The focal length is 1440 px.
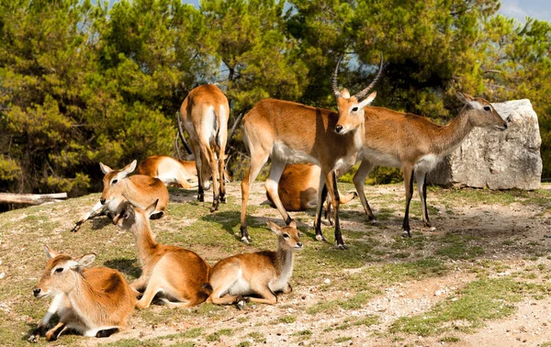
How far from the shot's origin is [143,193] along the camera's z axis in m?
20.4

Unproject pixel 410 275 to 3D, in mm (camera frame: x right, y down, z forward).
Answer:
(1462, 1113, 15617)

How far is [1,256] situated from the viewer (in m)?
18.5

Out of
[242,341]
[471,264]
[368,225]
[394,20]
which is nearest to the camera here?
[242,341]

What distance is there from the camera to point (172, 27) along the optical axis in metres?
39.3

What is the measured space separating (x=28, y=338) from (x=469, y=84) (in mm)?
24918

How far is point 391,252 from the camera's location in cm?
1803

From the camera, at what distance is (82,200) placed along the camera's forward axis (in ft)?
78.7

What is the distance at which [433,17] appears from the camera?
36.0 meters

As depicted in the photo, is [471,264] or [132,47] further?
[132,47]

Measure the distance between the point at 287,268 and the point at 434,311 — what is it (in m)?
2.01

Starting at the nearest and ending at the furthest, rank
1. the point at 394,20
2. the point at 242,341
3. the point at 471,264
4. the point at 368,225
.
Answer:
1. the point at 242,341
2. the point at 471,264
3. the point at 368,225
4. the point at 394,20

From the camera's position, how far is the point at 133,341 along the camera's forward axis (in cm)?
1245

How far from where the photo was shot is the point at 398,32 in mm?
36344

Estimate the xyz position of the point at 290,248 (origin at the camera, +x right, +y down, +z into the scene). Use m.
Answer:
(0.15, 0.76, 14.54)

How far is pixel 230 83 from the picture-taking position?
39.6 m

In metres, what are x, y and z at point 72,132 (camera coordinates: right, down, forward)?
(-5.52, -1.11, 39.00)

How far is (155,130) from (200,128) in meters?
14.4

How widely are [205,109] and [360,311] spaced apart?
9751mm

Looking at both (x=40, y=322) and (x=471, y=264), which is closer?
(x=40, y=322)

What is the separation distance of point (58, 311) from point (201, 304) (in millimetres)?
1729

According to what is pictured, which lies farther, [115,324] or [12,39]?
[12,39]

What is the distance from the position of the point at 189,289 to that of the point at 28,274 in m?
3.38
